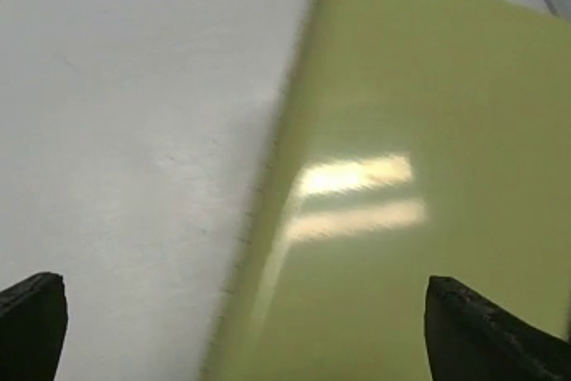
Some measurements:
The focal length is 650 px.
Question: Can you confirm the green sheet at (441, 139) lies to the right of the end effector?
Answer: yes

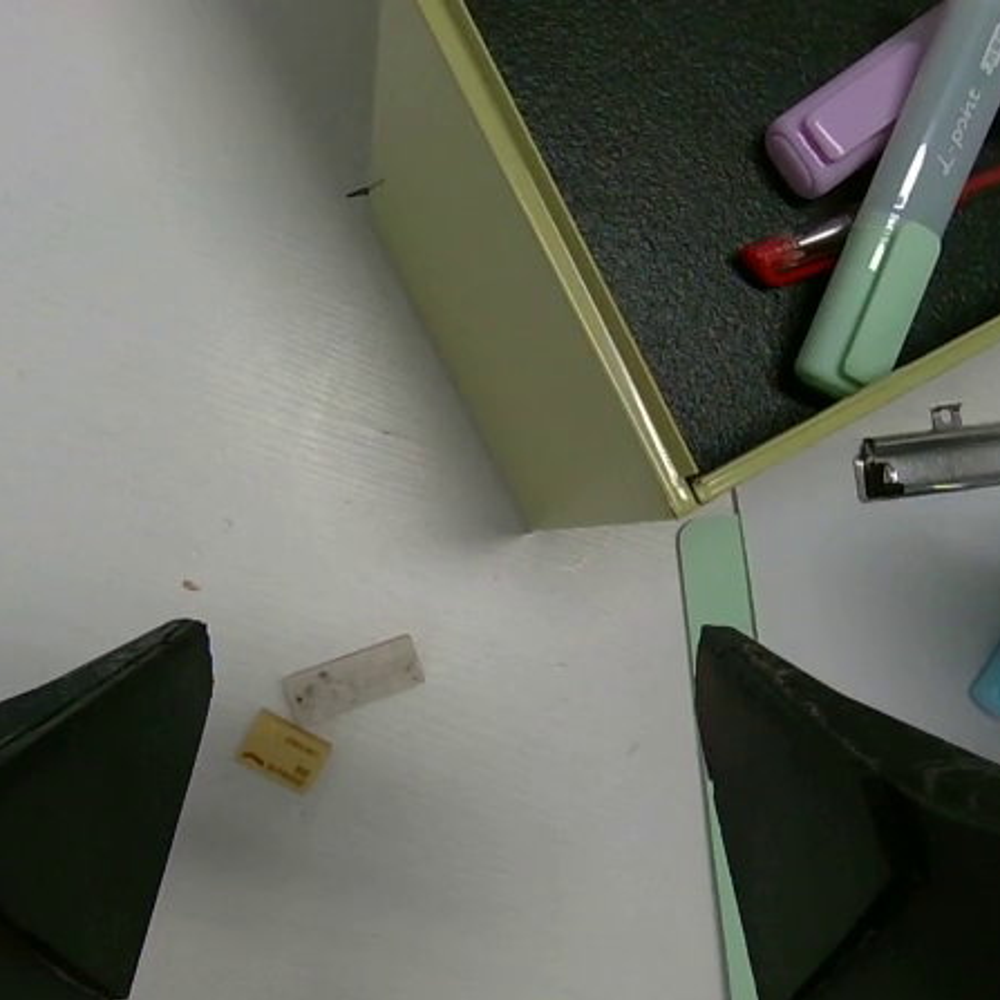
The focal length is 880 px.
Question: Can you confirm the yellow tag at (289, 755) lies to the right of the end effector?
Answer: no

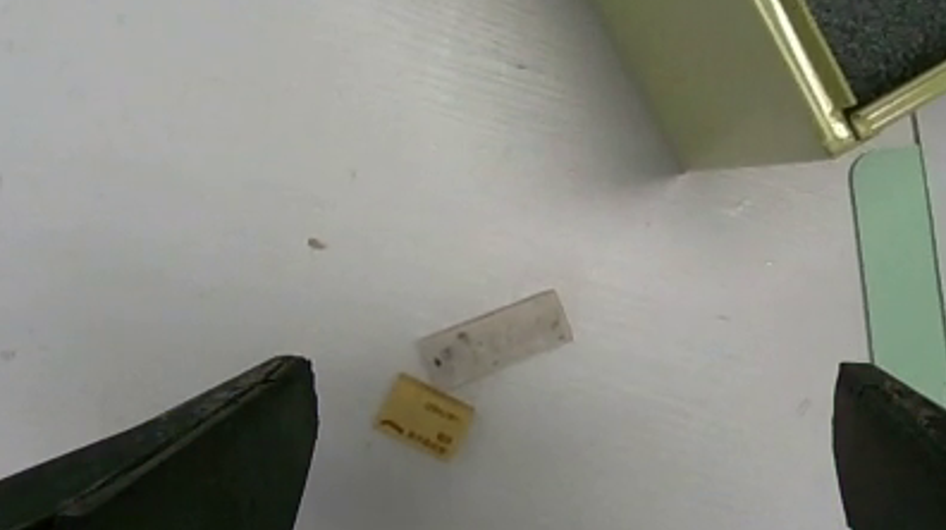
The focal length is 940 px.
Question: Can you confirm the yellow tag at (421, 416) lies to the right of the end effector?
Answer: no

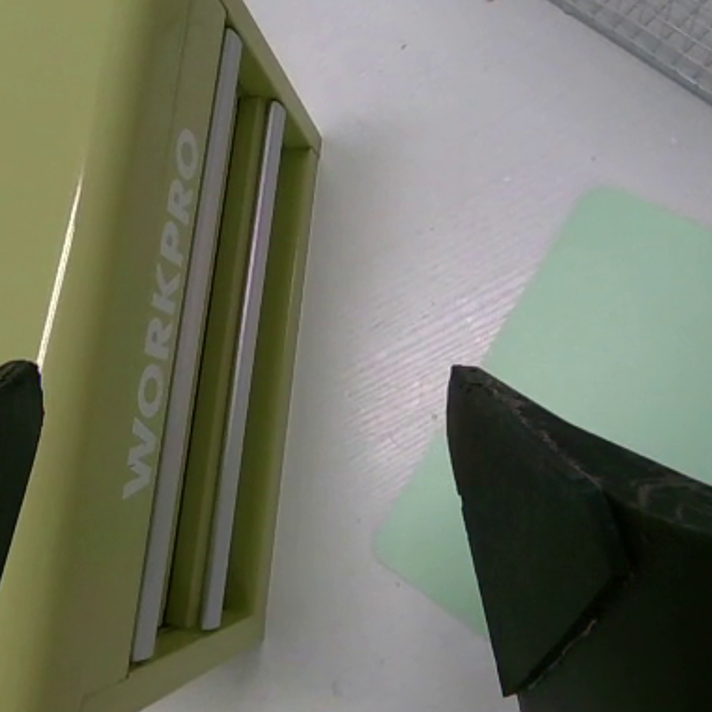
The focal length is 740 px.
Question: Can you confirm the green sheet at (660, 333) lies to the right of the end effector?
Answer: yes

